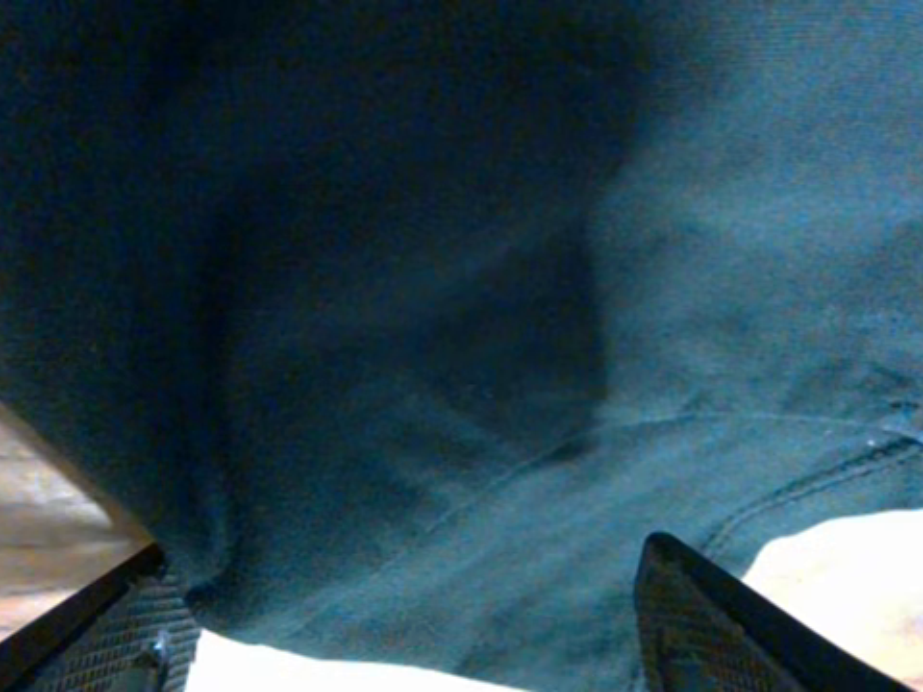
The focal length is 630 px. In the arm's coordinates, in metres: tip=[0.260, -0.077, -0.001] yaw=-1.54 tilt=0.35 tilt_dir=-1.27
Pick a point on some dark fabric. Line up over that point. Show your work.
Dark fabric: at (462, 289)
Going straight down, the gripper lands at: (389, 542)
Error right in the image: about 0.012 m
Error up in the image: about 0.041 m
Image right, in the arm's axes = (cos(yaw), sin(yaw)) = (cos(-1.54), sin(-1.54)) = (0.031, -1.000)
Image up, in the arm's axes = (-sin(yaw), cos(yaw)) = (1.000, 0.031)
Move = error right * image right + error up * image up = 0.012 * (0.031, -1.000) + 0.041 * (1.000, 0.031) = (0.041, -0.011) m
Target = tip + move = (0.260, -0.077) + (0.041, -0.011) = (0.301, -0.088) m
Distance to move = sqrt(0.041^2 + (-0.011)^2) = 0.042 m
Lined up to begin with (within 0.02 m)? 0.042 >= 0.02, so no
